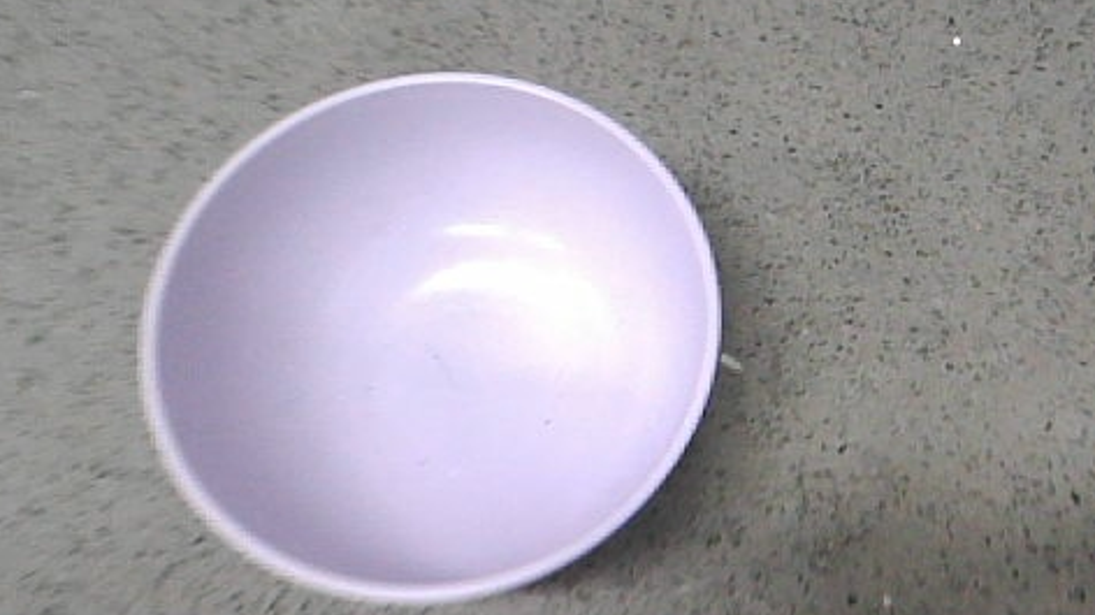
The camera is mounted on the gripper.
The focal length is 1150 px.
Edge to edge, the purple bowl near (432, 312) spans 13.5 centimeters.
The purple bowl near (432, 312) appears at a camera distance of 32.1 centimeters.
